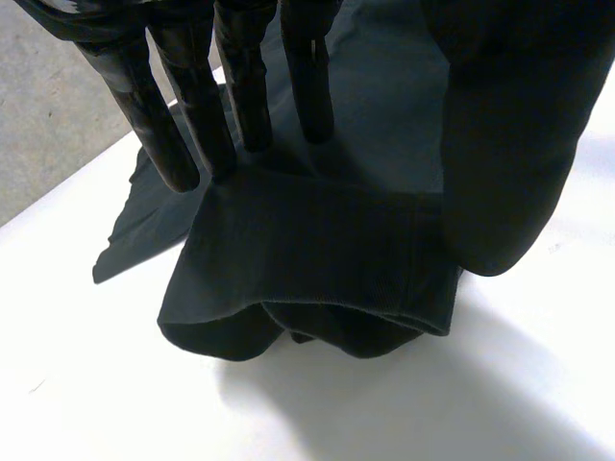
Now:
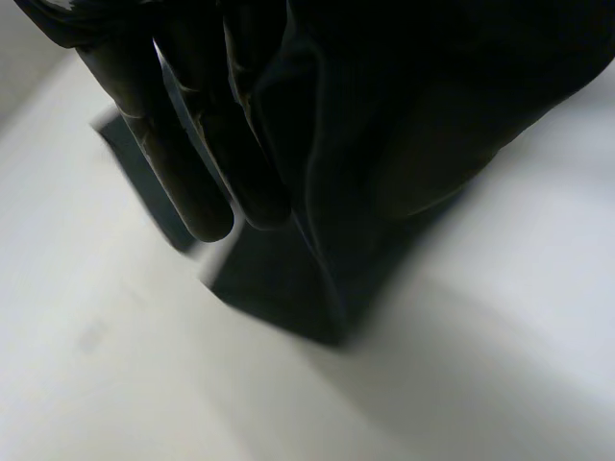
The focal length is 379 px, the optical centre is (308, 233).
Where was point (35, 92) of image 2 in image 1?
[117, 136]
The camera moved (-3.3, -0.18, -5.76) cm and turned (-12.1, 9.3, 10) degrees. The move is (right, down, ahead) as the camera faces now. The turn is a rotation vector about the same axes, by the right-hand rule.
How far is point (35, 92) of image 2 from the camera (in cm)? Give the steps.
Same point in image 1: (117, 136)
Lens distortion: small
Corrected for the turn = (117, 136) rotated by (12.1, -9.3, -10) degrees = (-12, 77)
Parallax in x = -12 - 35 = -47 px
Pixels from centre = -12 - 308 = -320 px
Depth = (focal length * move right - pixels from centre * move ahead) / parallax = (379 * (-3.3) - (-320) * (-5.76)) / (-47) = (-1250.7 - 1843.2) / (-47) = -3093.9 / (-47) = 65.8 cm
